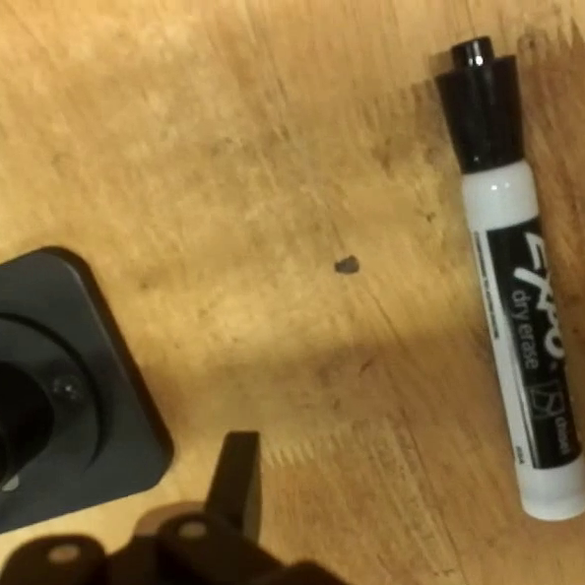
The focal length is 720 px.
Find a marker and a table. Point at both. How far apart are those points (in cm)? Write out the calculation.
Marker: at (522, 314), depth ≈ 17.3 cm
Table: at (200, 149), depth ≈ 18.8 cm
Difference in the image plane ≈ 9.1 cm
Depth difference = 18.8 - 17.3 = 1.5 cm
Straight-line distance = √(difference in the image plane² + depth difference²) = √(9.1² + 1.5²) = 9.2 cm
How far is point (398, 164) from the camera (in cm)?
18.3
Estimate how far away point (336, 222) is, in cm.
19.0
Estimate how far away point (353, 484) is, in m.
0.215
